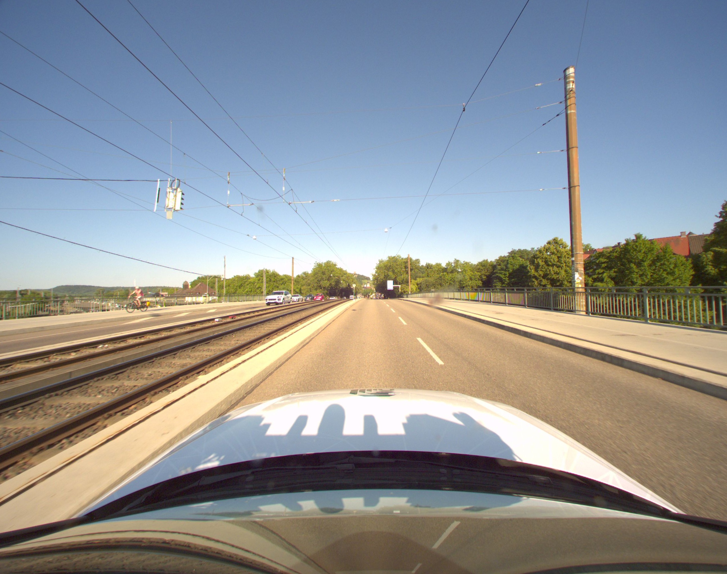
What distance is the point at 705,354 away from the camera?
504 cm

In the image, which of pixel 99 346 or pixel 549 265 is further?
pixel 549 265

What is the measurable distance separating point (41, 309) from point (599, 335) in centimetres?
2784

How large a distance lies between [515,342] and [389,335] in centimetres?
354

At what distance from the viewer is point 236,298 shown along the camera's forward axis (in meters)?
40.6

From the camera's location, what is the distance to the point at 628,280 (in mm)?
33107

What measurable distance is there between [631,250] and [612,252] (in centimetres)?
173

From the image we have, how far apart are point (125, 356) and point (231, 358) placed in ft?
7.54

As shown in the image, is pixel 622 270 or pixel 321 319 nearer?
pixel 321 319

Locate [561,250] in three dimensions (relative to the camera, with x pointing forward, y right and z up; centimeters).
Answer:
(4894, 3478, 619)

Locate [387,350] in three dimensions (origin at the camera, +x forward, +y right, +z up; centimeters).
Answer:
(653, 46, -155)

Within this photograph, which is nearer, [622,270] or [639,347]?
[639,347]

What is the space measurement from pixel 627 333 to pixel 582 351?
2347 mm

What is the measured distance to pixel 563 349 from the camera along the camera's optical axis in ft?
21.1

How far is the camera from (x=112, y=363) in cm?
555

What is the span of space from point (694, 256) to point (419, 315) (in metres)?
46.8

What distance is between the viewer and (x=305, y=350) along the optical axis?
6672 mm

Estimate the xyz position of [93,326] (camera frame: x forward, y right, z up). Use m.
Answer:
(14.37, -14.51, -2.16)

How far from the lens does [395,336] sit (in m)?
8.46

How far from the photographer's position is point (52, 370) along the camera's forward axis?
17.4ft

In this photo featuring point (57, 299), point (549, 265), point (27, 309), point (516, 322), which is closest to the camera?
point (516, 322)

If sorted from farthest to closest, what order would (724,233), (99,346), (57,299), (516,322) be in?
(724,233)
(57,299)
(516,322)
(99,346)

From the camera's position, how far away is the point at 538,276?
167ft
